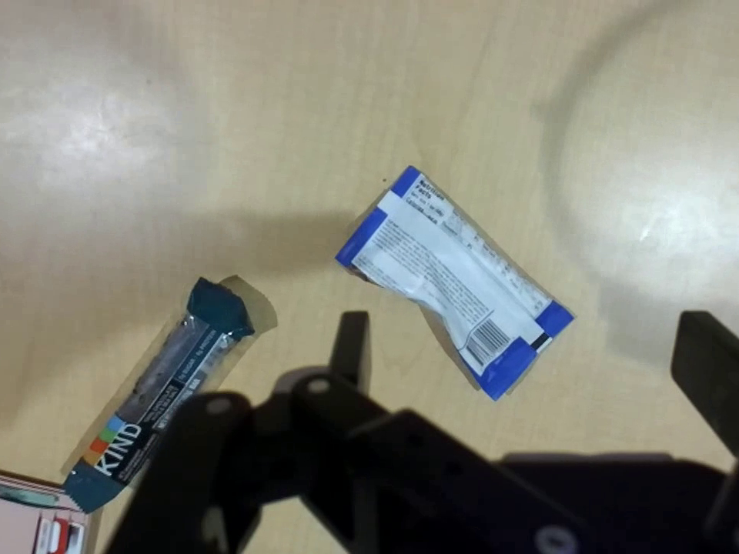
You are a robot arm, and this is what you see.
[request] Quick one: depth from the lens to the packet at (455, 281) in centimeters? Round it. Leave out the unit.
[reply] 33
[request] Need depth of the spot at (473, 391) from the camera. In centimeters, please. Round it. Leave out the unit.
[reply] 36
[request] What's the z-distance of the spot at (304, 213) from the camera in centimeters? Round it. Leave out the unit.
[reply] 35
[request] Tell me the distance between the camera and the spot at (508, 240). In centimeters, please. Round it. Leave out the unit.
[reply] 34
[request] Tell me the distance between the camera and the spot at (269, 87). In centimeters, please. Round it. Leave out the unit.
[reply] 34
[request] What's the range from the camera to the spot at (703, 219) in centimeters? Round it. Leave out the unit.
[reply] 33
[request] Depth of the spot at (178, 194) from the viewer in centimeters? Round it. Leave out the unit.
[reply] 35
